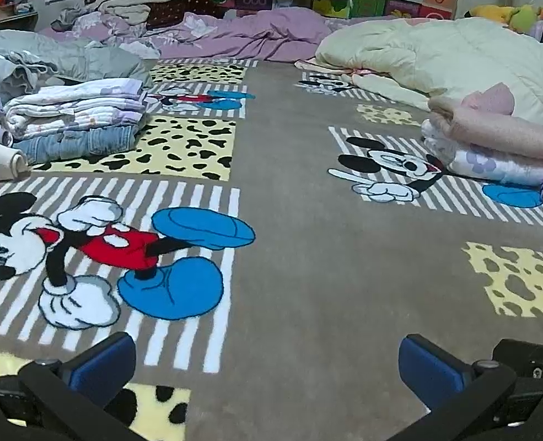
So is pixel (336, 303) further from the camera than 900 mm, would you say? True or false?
false
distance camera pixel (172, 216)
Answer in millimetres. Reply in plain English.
From the viewpoint of this photo, pixel (172, 216) is 463 mm away.
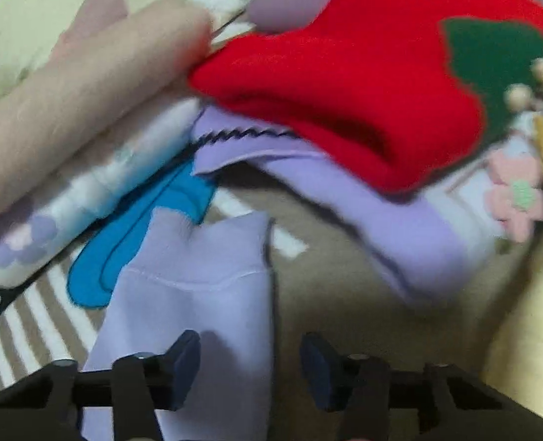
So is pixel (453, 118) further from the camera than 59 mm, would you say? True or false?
true
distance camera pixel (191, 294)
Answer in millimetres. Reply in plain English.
From the viewpoint of this photo, pixel (191, 294) is 173 mm away.
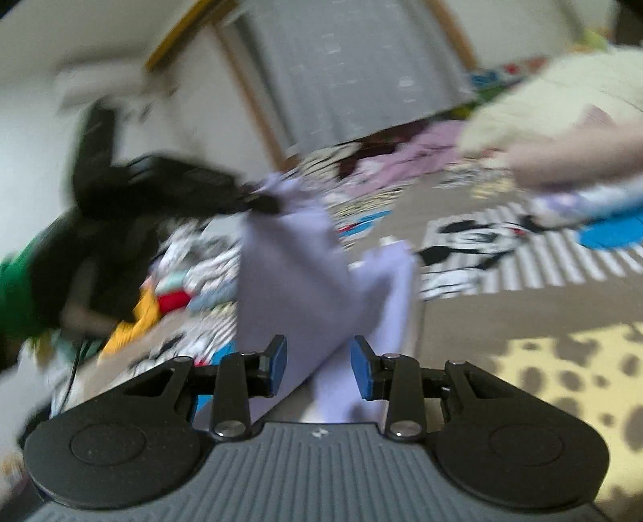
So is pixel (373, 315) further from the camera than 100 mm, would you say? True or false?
true
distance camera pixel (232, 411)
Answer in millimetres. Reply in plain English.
From the viewpoint of this photo, pixel (232, 411) is 62 mm away.
